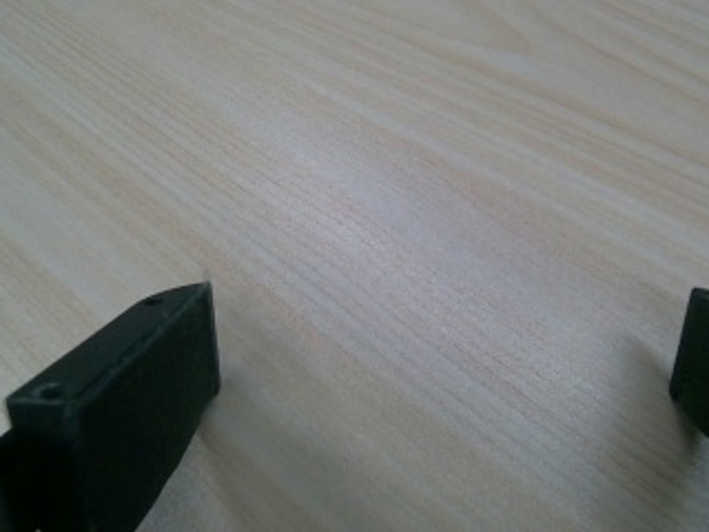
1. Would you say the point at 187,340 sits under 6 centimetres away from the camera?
No
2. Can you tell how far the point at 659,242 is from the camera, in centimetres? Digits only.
10.7
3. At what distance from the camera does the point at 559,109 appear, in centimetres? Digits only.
12.8
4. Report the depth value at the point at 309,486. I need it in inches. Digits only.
3.6
